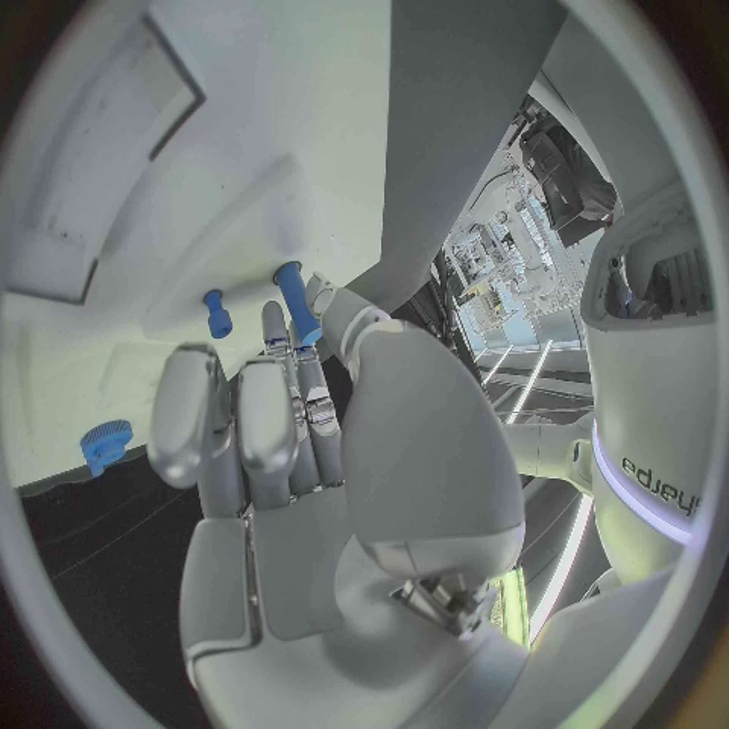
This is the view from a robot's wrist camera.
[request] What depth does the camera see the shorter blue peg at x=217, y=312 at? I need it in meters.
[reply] 0.097 meters
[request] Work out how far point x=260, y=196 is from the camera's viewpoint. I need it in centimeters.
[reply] 7.6 centimeters
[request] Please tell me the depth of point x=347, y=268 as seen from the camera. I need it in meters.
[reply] 0.198 meters
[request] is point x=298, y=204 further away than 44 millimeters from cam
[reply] yes
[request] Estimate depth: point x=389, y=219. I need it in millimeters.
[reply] 167 millimeters
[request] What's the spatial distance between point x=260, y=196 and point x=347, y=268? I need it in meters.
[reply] 0.127 meters
